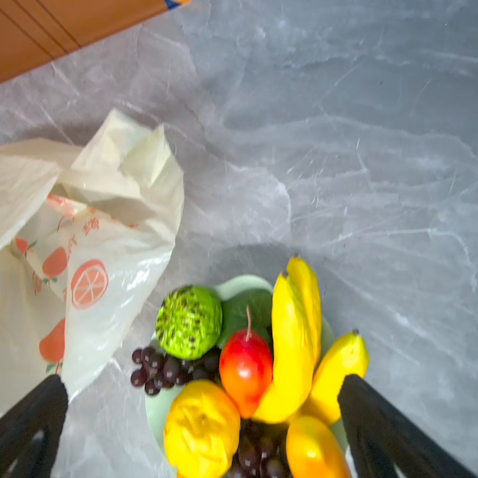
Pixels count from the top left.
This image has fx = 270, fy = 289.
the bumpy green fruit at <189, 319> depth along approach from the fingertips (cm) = 13.9
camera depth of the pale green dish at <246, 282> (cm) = 30.6
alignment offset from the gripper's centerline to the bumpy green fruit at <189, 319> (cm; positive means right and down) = -1.3, 10.0
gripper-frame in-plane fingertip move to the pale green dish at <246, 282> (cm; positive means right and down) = 4.8, 9.6
